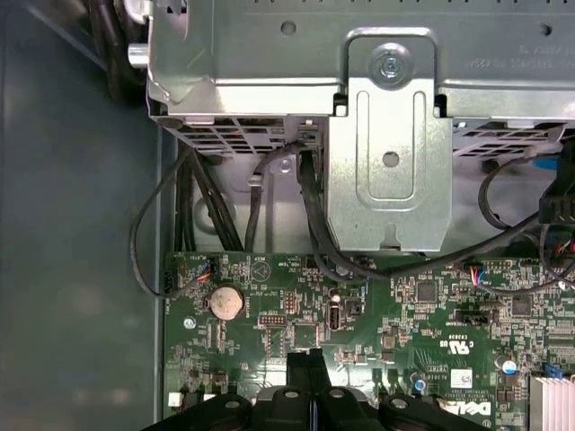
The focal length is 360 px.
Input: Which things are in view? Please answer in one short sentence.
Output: A green circuit board, a round coin battery, dark cables, a metal housing with a bracket, and a black gripper are in view.
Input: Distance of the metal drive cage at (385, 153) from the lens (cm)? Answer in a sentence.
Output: Seen from the camera, the metal drive cage at (385, 153) lies at a depth of 13.8 cm.
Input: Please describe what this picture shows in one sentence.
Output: The picture shows the inside of a piece of computer equipment, with a green circuit board, dark cables and a metal housing, viewed from above a black gripper.
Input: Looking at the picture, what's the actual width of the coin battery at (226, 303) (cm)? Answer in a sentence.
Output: The real width of the coin battery at (226, 303) is roughly 2.1 cm.
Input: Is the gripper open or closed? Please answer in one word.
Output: Closed
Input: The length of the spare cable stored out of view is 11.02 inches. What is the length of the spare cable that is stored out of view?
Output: 11.02 inches
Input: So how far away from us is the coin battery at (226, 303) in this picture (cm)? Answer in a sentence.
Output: Along the camera's viewing axis, the coin battery at (226, 303) is 21.6 cm out.
